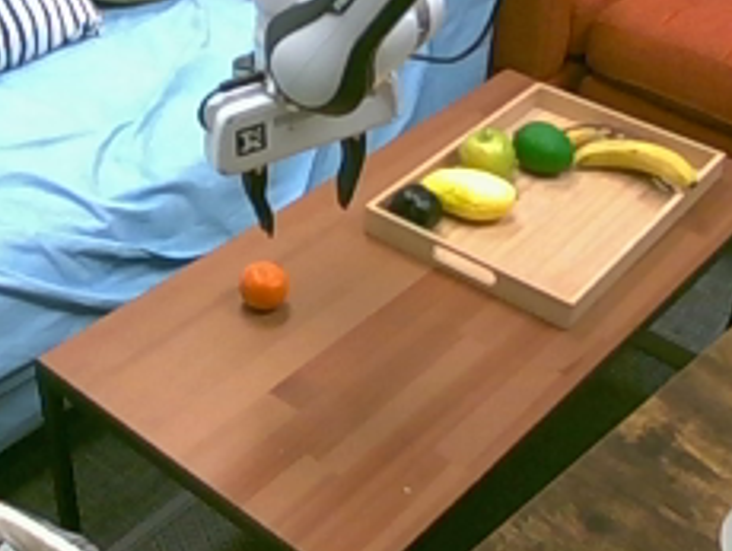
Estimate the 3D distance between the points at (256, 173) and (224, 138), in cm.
6.7
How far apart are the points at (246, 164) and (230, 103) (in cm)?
6.7
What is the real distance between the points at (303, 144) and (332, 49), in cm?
24.3
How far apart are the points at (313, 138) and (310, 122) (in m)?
0.02
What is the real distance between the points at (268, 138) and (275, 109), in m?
0.03
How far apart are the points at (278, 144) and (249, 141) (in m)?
0.03
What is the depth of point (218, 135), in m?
1.17
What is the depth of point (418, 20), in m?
1.05
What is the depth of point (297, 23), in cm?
99.6
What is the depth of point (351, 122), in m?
1.23
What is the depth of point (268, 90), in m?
1.17
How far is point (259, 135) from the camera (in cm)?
118.9
